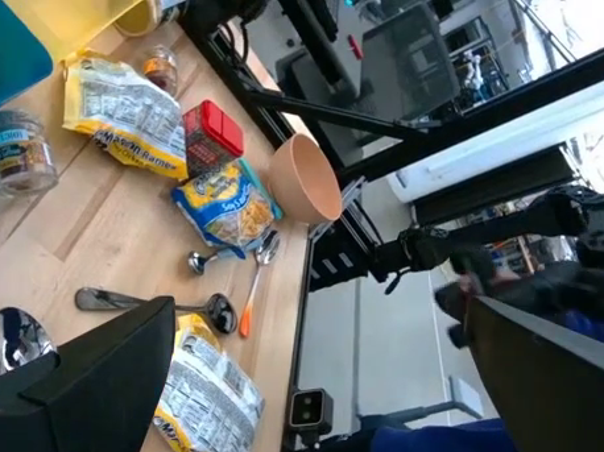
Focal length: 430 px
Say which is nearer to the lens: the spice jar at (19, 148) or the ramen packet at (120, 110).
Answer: spice jar
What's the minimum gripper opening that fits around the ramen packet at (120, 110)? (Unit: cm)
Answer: 8.3
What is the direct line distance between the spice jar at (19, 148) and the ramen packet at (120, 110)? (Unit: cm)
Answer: 11.2
